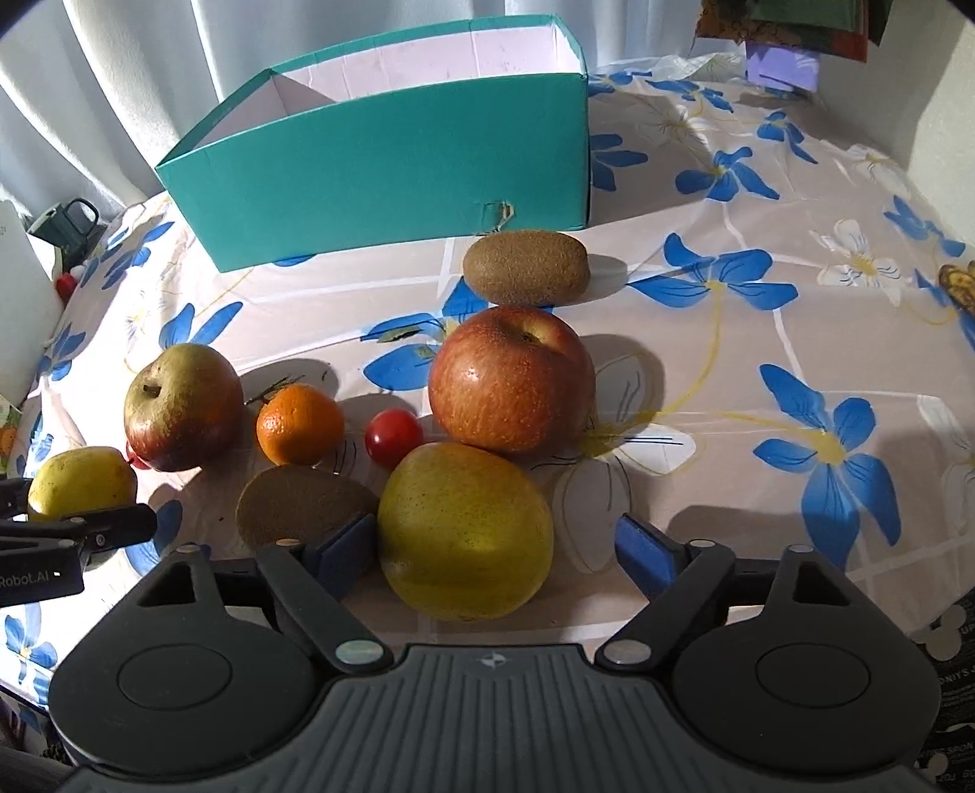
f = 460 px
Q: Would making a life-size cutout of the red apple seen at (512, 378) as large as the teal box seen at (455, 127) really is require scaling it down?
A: No
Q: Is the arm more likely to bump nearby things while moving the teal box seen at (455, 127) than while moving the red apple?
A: Yes
